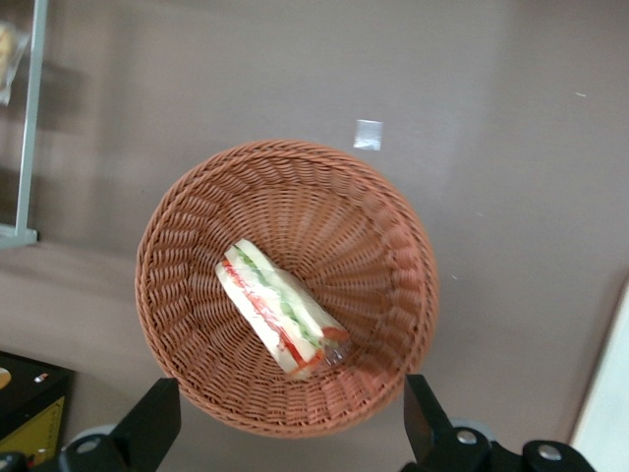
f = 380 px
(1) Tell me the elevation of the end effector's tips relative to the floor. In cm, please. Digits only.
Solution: 25.6
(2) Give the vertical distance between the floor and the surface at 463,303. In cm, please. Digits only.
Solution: 0.0
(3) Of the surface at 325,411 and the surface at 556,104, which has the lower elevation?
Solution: surface at 556,104
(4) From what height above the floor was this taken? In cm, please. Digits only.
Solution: 41.1
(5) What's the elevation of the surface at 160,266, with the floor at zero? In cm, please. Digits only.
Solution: 4.3
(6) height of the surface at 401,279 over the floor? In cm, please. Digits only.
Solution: 3.0
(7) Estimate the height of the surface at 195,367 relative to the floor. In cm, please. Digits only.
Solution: 3.4
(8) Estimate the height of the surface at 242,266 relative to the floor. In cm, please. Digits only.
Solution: 5.9
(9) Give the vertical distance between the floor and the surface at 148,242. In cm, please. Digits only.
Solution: 6.0
